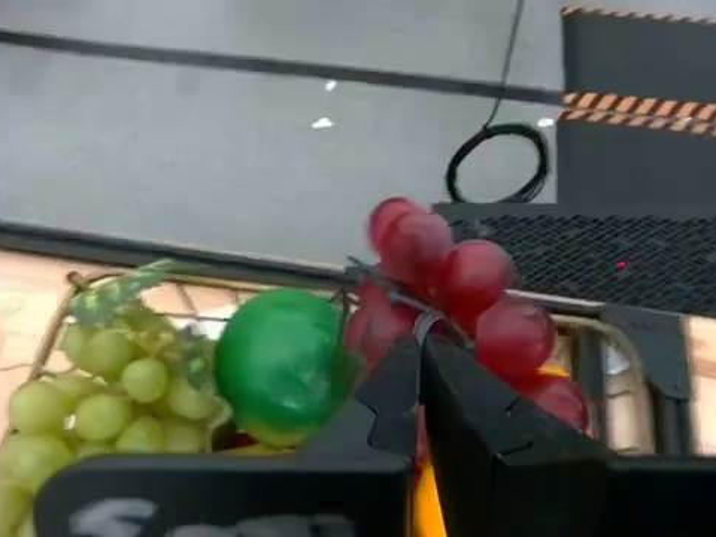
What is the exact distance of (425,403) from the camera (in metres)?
0.09

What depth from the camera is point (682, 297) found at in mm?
657

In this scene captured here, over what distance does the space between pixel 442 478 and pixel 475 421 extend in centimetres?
2.4

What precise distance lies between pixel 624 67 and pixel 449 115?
67.7 cm

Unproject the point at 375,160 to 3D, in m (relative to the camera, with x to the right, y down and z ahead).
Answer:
(0.054, -0.335, 1.499)

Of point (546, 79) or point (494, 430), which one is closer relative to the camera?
point (494, 430)

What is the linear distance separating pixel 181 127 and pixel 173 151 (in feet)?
0.33

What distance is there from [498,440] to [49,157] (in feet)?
5.87

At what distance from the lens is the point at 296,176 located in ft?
4.84

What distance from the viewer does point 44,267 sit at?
39.0cm

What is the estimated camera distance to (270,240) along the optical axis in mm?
1371

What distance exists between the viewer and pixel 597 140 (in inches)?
59.88

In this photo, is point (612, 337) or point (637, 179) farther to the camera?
point (637, 179)

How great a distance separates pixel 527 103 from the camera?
5.251 ft

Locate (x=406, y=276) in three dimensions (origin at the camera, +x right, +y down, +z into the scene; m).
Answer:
(0.014, 0.002, 0.134)

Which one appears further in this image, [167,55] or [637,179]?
[167,55]

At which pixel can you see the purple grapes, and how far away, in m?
(464, 305), 0.126 m

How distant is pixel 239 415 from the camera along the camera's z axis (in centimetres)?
18.7
